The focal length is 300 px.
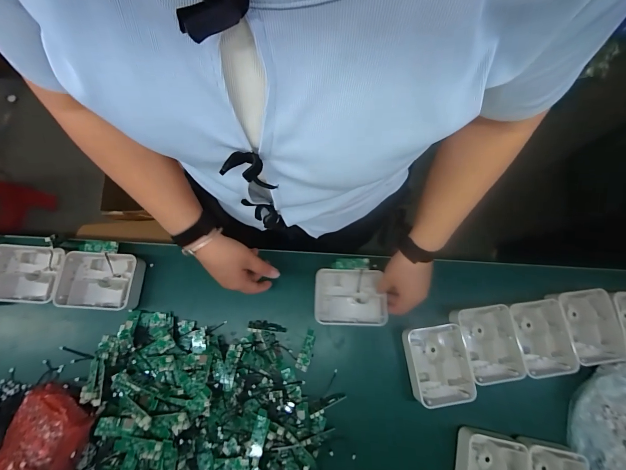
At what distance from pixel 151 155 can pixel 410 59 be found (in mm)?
334

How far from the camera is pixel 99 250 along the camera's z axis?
0.54m

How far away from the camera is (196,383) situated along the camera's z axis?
0.48 meters

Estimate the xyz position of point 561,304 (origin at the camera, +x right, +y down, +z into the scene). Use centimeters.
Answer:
(45.9, 12.8, 55.2)

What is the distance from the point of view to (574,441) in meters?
0.50

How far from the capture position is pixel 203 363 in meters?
0.50

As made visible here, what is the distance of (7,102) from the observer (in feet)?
4.32

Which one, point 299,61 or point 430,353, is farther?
point 430,353

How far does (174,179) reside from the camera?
15.58 inches

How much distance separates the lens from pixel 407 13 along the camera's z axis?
146mm

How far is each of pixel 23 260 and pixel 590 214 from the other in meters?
1.73

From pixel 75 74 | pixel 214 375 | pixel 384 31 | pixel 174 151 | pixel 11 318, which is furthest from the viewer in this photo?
pixel 11 318

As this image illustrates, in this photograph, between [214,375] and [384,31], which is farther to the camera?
[214,375]

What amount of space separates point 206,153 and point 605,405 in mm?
726

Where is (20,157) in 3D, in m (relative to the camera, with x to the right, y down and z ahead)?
(-1.226, -0.326, 1.251)

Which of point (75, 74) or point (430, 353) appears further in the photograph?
point (430, 353)

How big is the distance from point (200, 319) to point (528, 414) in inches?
24.83

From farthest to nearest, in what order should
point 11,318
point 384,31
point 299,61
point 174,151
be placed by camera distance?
point 11,318 > point 174,151 > point 299,61 > point 384,31

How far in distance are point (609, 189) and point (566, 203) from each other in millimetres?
153

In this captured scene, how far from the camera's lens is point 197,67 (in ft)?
0.58

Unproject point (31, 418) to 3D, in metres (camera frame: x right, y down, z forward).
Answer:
(-0.426, 0.278, 0.452)

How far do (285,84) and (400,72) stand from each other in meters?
0.07

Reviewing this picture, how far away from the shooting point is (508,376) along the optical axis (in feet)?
1.75
